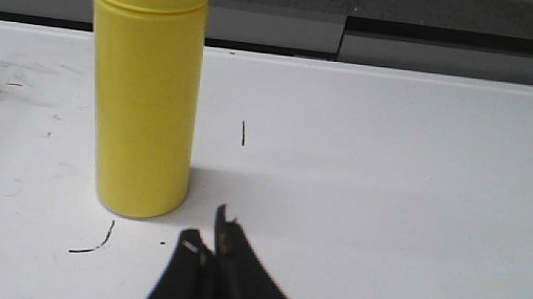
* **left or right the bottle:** left
